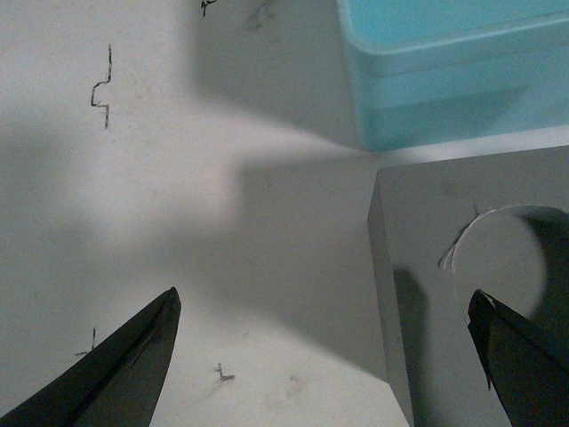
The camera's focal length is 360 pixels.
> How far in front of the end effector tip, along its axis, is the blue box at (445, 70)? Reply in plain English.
Along the tool axis, the blue box at (445, 70) sits beyond the tool tip by 6.6cm.
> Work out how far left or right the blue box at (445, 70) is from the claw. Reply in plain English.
Centering the tool tip on the blue box at (445, 70) calls for a sideways translation of 5.3cm to the right.
